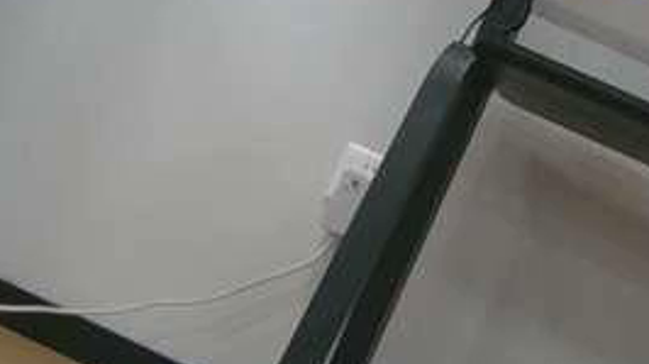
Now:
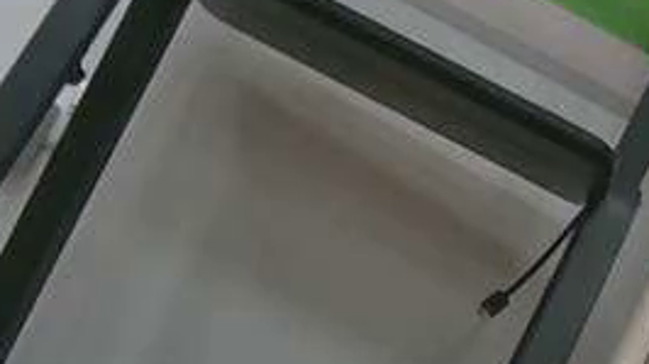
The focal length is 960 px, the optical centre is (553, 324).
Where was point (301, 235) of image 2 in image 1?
[583, 285]
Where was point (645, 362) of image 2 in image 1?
out of view
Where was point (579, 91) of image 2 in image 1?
out of view
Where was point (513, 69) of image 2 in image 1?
out of view
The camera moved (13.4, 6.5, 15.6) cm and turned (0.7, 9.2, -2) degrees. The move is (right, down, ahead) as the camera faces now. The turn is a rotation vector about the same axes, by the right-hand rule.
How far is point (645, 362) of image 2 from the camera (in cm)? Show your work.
Match in image 1: out of view, so can't triangulate
Depth ≈ 104.5 cm
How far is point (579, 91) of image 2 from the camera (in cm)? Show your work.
Match in image 1: out of view, so can't triangulate
Depth ≈ 116.5 cm
